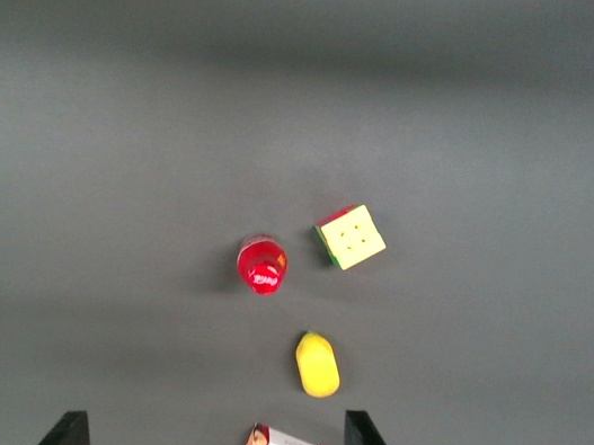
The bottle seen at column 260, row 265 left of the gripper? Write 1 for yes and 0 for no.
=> 0
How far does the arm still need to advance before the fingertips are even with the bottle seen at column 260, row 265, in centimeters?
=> 29.3 centimeters.
